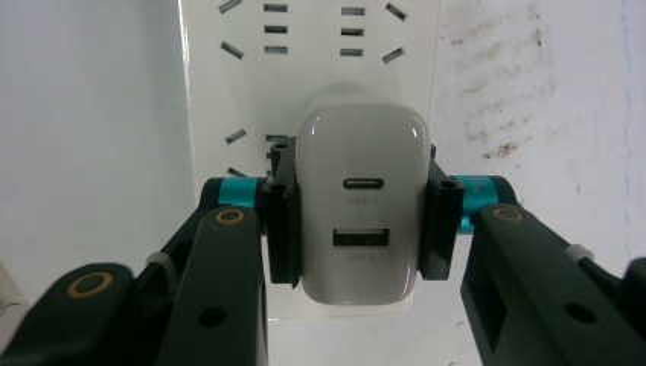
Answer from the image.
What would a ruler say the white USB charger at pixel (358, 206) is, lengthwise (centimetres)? 5.5 cm
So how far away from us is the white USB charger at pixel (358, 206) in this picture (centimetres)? 8.3 cm
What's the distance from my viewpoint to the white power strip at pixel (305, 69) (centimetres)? 11.1 cm
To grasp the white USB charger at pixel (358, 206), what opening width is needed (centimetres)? 3.1 cm
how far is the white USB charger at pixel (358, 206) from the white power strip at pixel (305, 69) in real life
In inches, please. 2.1 in
